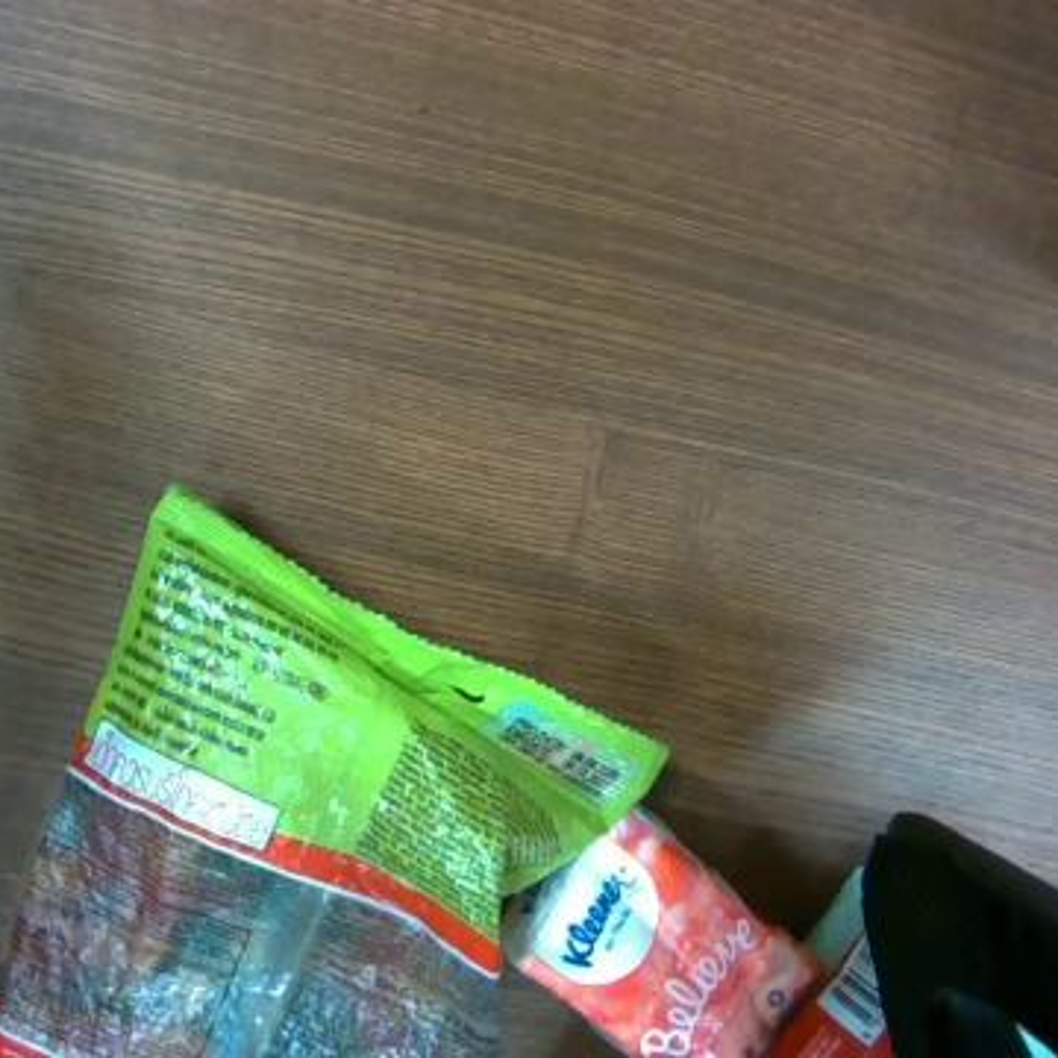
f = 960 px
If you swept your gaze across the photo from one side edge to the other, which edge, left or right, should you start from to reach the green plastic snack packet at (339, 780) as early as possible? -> left
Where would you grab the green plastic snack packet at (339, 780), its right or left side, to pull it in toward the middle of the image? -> right
